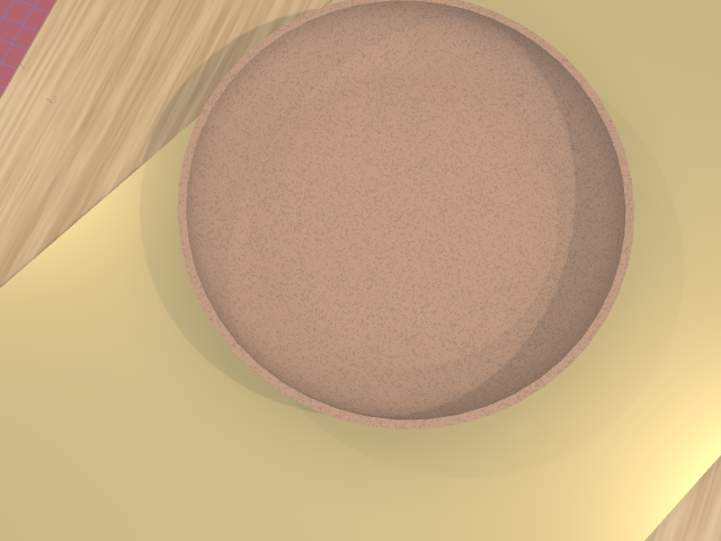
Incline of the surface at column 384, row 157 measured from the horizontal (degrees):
0
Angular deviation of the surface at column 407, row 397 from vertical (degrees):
55
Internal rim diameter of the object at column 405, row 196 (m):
0.178
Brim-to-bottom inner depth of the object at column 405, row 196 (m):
0.021
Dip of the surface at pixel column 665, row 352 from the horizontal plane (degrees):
0
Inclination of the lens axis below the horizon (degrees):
77
